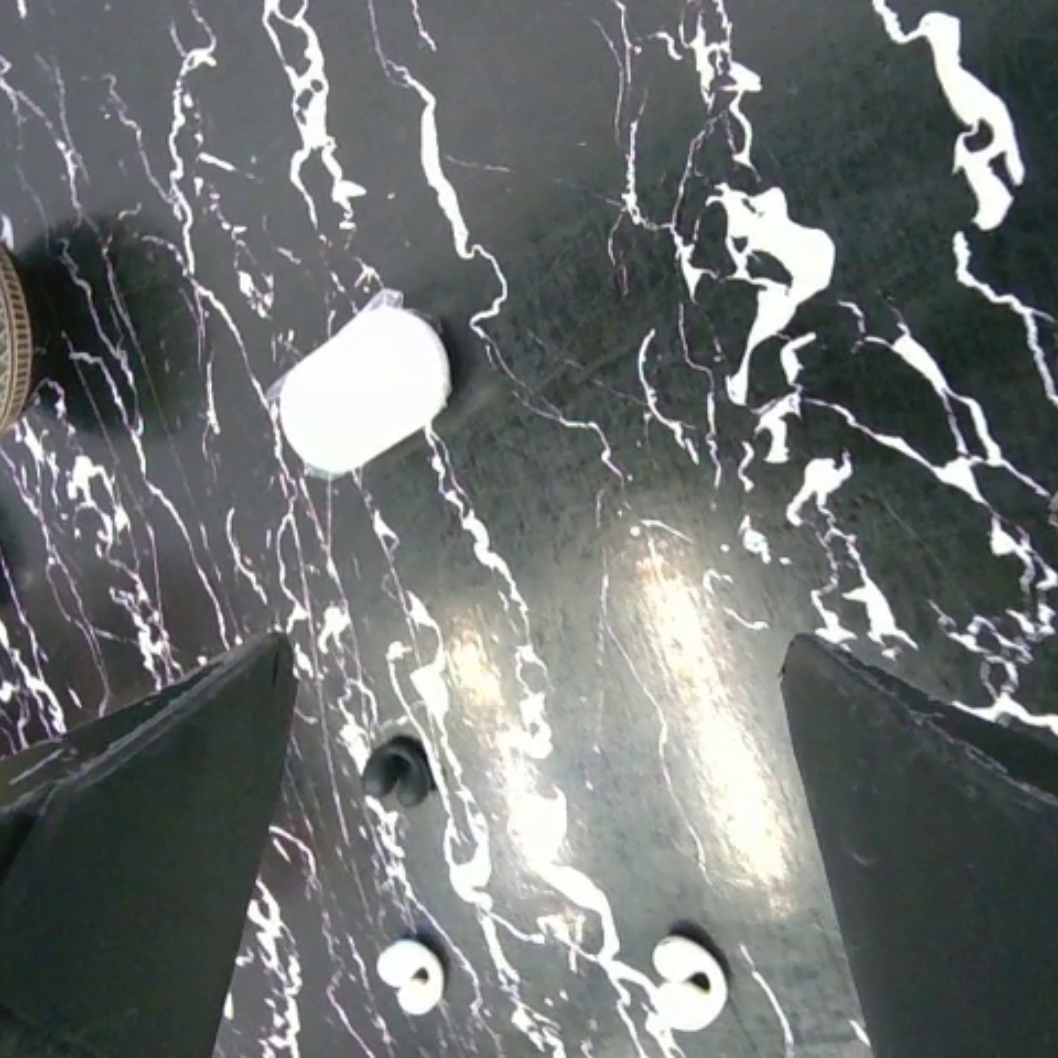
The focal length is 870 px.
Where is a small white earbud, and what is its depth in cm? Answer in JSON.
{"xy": [408, 964], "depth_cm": 34.0}
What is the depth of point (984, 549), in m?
0.22
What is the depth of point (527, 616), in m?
0.29
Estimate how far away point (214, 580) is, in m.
0.36
